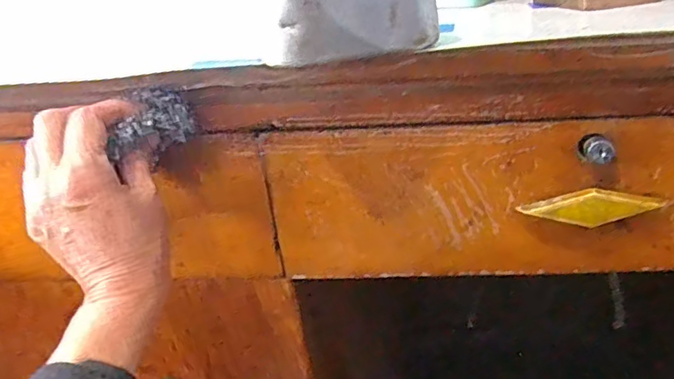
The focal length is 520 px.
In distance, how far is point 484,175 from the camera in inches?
15.36

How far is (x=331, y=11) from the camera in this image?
0.32 meters

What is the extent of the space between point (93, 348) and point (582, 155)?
1.118 ft

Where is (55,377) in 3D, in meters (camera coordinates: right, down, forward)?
(-0.151, 0.104, 0.332)

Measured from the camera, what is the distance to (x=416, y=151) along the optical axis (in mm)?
397

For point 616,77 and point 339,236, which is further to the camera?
point 339,236

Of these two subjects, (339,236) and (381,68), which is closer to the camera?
(381,68)

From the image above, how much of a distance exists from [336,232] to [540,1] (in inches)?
12.45

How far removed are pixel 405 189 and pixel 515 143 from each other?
9.3 cm

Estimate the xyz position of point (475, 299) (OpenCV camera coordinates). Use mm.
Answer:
(270, 212, 986)

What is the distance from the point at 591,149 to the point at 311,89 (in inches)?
8.25

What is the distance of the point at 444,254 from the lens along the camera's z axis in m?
0.43

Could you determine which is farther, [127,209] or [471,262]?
[471,262]

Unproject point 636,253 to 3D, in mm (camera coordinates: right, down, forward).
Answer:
(242, 53, 387)

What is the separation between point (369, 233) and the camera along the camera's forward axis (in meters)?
0.44

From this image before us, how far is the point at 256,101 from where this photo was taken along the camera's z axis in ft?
1.33

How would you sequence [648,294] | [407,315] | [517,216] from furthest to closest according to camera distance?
[407,315]
[648,294]
[517,216]

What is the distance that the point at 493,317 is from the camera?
38.48 inches

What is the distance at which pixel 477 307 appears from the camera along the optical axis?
3.230 ft

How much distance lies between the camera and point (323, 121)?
403 millimetres

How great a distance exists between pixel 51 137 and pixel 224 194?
0.12m

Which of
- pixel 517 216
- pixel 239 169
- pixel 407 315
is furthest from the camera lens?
pixel 407 315

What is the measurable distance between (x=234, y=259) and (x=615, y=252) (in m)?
0.32
